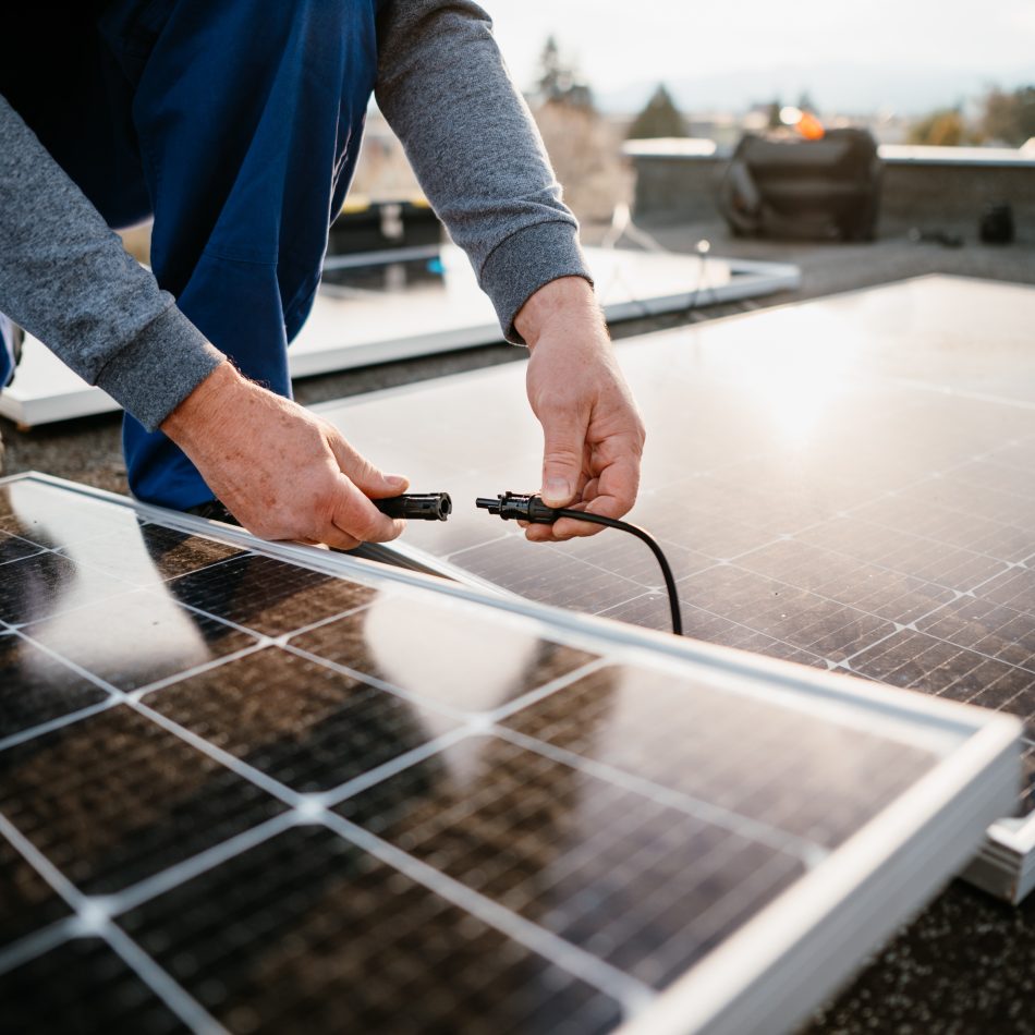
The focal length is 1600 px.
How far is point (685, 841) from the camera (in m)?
0.88
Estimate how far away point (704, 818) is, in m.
0.89
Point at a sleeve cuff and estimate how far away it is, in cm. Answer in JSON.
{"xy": [159, 368], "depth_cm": 124.6}
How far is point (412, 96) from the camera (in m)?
1.55
